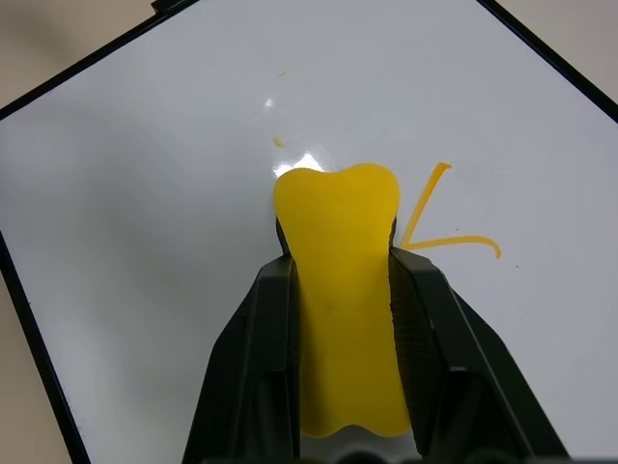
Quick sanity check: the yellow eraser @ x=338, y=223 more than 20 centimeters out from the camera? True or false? false
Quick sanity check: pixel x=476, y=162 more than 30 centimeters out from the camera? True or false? false
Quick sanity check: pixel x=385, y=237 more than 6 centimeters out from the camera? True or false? true
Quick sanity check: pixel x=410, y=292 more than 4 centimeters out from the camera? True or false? true
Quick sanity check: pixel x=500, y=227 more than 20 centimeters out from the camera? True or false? false
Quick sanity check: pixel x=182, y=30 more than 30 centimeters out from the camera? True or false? false
